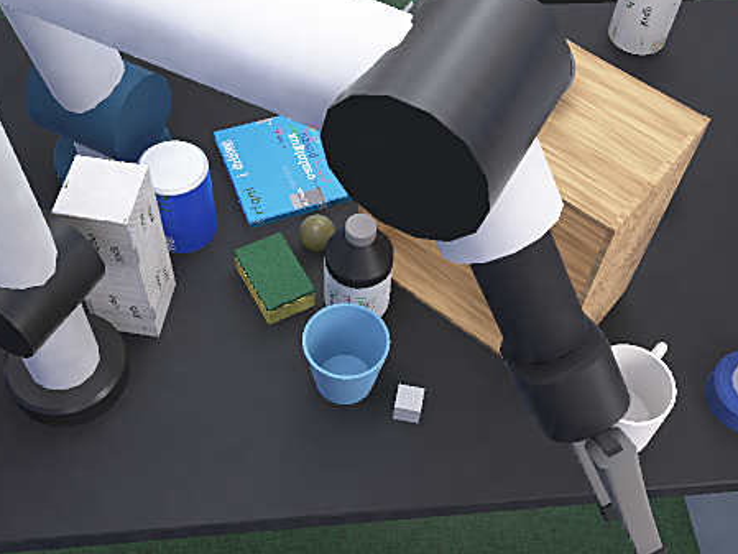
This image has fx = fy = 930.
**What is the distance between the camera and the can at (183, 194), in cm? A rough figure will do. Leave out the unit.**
95

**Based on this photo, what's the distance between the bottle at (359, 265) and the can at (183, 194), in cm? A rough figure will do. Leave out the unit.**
20

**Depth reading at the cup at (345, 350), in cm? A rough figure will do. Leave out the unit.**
96

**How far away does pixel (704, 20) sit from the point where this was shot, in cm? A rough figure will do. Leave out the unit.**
130

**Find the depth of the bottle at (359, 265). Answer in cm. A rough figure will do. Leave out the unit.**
90

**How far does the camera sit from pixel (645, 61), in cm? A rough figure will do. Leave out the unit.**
125

